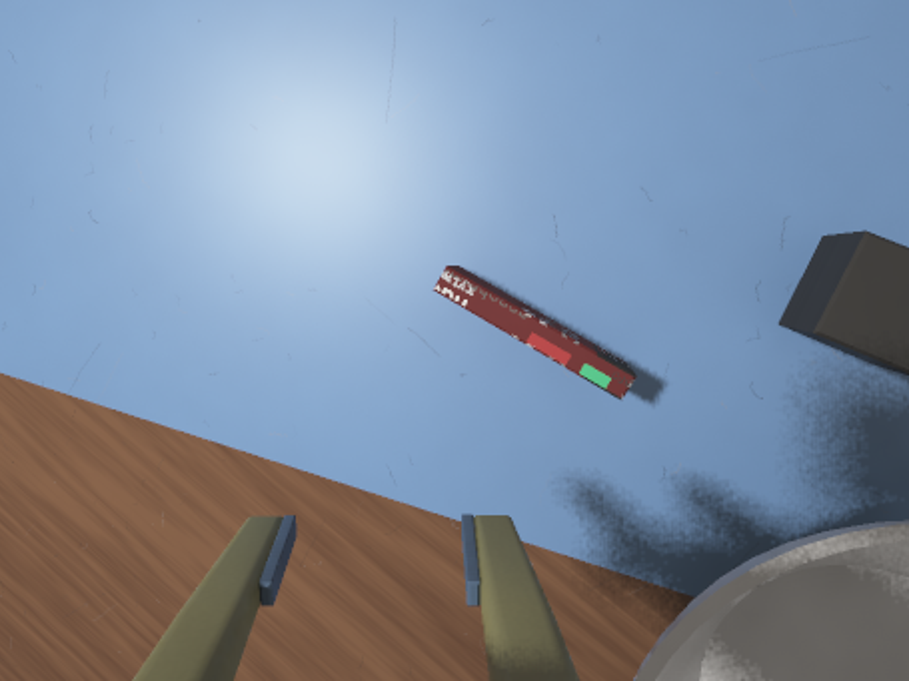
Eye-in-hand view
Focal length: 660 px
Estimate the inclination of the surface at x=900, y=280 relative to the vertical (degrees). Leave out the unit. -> 90
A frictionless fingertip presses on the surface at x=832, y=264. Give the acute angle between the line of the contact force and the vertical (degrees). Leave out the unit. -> 90
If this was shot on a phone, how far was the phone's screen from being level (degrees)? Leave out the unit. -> 10
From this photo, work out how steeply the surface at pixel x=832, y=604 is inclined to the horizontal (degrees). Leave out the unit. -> 0
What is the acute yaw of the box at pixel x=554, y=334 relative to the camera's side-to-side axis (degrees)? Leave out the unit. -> 30
